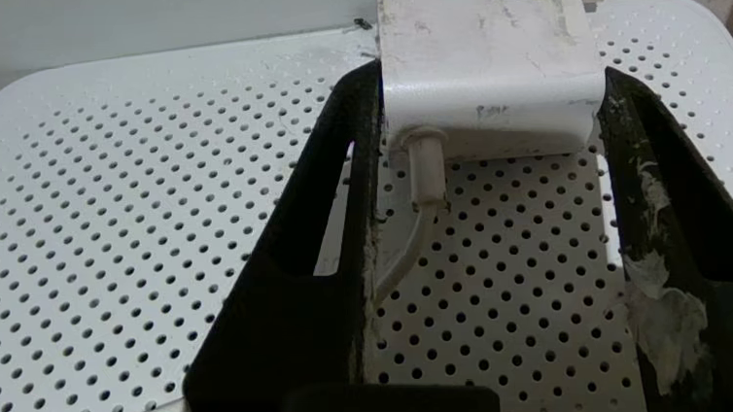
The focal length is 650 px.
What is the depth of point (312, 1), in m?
0.17
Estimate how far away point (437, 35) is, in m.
0.14
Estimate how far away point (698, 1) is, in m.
0.18
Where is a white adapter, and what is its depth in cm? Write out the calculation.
Position in the image: (452, 91)
Endpoints: (380, 43), (588, 27)
Apparent span = √((588 − 380)² + (43 − 27)²) = 209 px
Actual span ≈ 4.6 cm
Depth = focal length × actual span / apparent span = 650 × 4.6 / 209 = 14.3 cm
